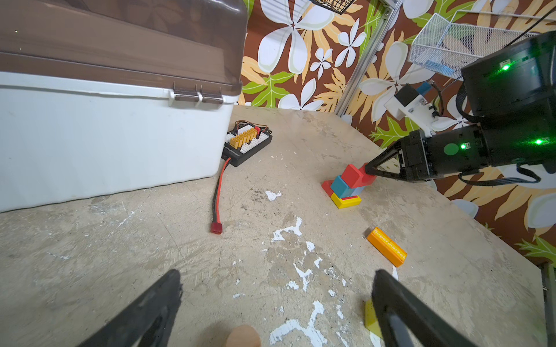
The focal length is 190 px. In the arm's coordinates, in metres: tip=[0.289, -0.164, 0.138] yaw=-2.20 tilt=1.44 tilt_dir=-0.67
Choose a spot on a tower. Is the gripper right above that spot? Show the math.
Tower: pixel (341, 186)
Spot straight below the gripper: below the image
Error right in the image ≈ 0.156 m
Error up in the image ≈ 0.231 m
Image right, in the arm's axes = (cos(yaw), sin(yaw)) = (cos(-2.20), sin(-2.20)) = (-0.589, -0.808)
Image up, in the arm's axes = (-sin(yaw), cos(yaw)) = (0.808, -0.589)
Move = error right × image right + error up × image up = 0.156 × (-0.589, -0.808) + 0.231 × (0.808, -0.589) = (0.095, -0.262) m
Goal = tip + move = (0.289, -0.164) + (0.095, -0.262) = (0.384, -0.426) m
Distance to move = √(0.095² + (-0.262)²) = 0.279 m
Lined up (within 0.02 m)? 0.279 ≥ 0.02, so no
